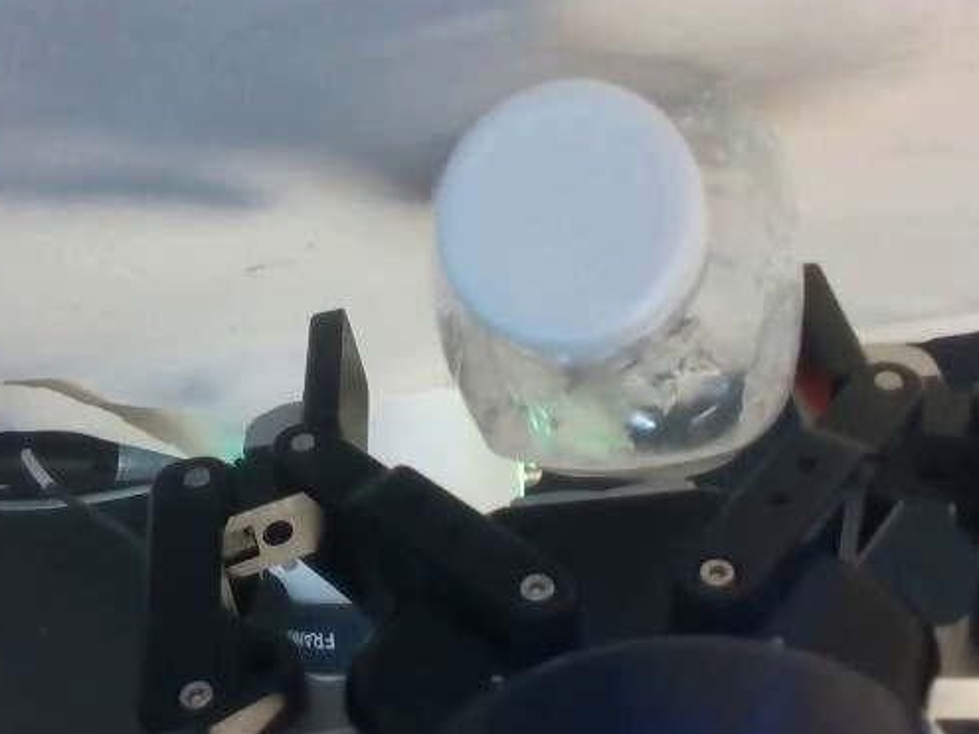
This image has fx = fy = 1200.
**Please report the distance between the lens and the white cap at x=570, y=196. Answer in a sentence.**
The distance from the camera to the white cap at x=570, y=196 is 14.4 centimetres.

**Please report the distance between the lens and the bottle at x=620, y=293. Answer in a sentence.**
The distance from the camera to the bottle at x=620, y=293 is 14.2 centimetres.

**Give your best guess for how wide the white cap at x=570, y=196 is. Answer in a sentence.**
The span of the white cap at x=570, y=196 from edge to edge is 3.2 centimetres.

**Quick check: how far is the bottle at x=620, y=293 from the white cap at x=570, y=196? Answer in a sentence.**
The vector from the bottle at x=620, y=293 to the white cap at x=570, y=196 has a length of 1.3 centimetres.

